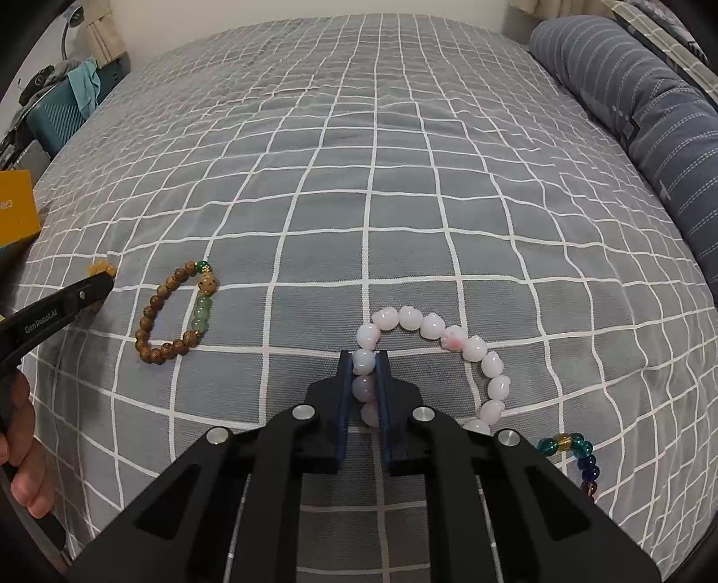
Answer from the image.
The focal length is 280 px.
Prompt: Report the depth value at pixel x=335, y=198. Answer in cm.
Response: 17.7 centimeters

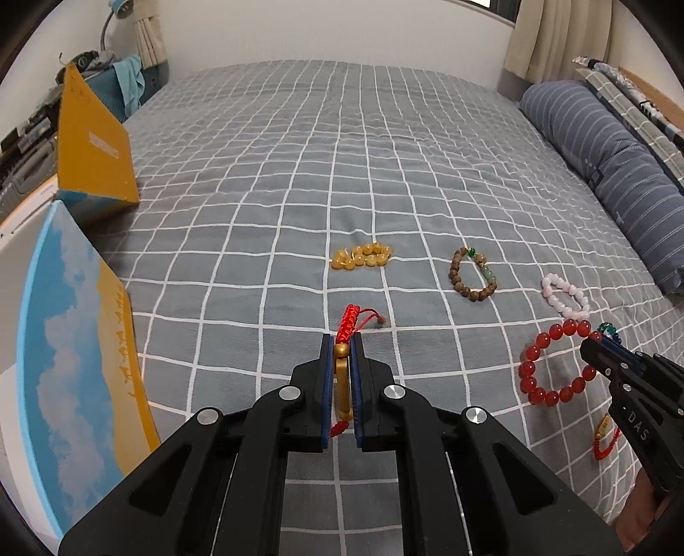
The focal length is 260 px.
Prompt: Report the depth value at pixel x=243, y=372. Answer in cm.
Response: 16.4 centimeters

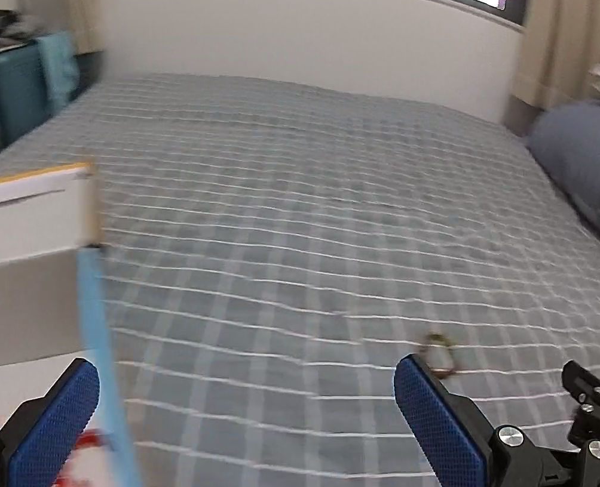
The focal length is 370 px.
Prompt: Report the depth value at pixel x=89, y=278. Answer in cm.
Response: 21.3 centimeters

